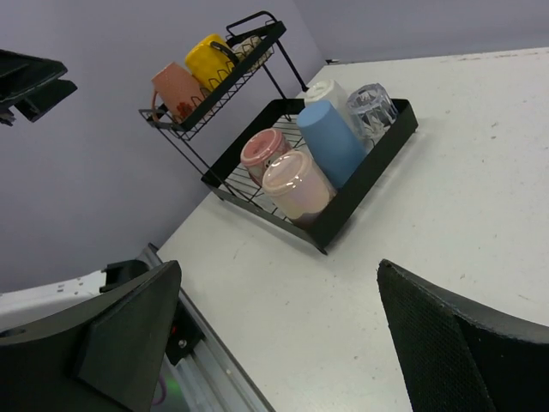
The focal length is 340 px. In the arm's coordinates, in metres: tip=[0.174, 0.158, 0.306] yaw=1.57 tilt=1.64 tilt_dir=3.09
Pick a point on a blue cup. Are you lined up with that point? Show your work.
Blue cup: at (336, 149)
Where the gripper would land if lowered straight down: (448, 409)
Error right in the picture: about -0.027 m
Error up in the picture: about 0.337 m
Picture right, in the arm's axes = (cos(yaw), sin(yaw)) = (cos(1.57), sin(1.57)) = (0.001, 1.000)
Picture up, in the arm's axes = (-sin(yaw), cos(yaw)) = (-1.000, 0.001)
Move = error right * picture right + error up * picture up = -0.027 * (0.001, 1.000) + 0.337 * (-1.000, 0.001) = (-0.337, -0.027) m
Target = tip + move = (0.174, 0.158) + (-0.337, -0.027) = (-0.163, 0.131) m
Length of the move = sqrt((-0.337)^2 + (-0.027)^2) = 0.338 m
Lined up (within 0.02 m)? 0.338 >= 0.02, so no
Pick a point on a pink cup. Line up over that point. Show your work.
Pink cup: at (268, 145)
Where the gripper would land if lowered straight down: (448, 409)
Error right in the picture: about -0.124 m
Error up in the picture: about 0.370 m
Picture right, in the arm's axes = (cos(yaw), sin(yaw)) = (cos(1.57), sin(1.57)) = (0.001, 1.000)
Picture up, in the arm's axes = (-sin(yaw), cos(yaw)) = (-1.000, 0.001)
Move = error right * picture right + error up * picture up = -0.124 * (0.001, 1.000) + 0.370 * (-1.000, 0.001) = (-0.370, -0.124) m
Target = tip + move = (0.174, 0.158) + (-0.370, -0.124) = (-0.196, 0.034) m
Length of the move = sqrt((-0.370)^2 + (-0.124)^2) = 0.390 m
Lined up before moving (within 0.02 m)? 0.390 >= 0.02, so no
